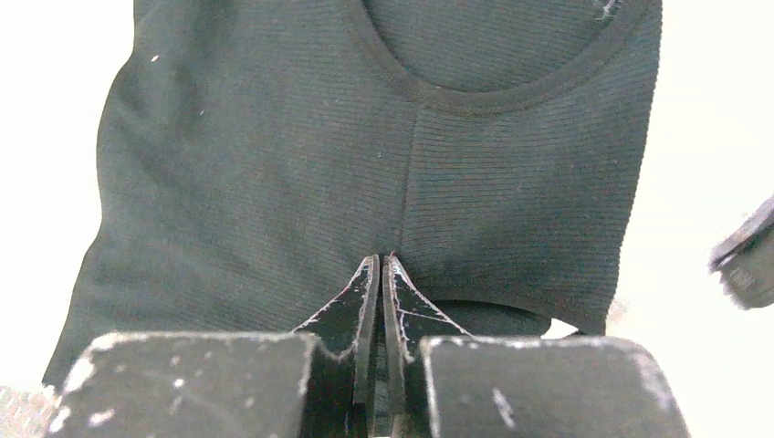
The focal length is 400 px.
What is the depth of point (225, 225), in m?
0.158
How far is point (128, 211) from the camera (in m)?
0.162
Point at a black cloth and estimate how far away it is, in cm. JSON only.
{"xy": [331, 131], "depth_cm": 15.0}
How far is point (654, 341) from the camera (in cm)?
14.5
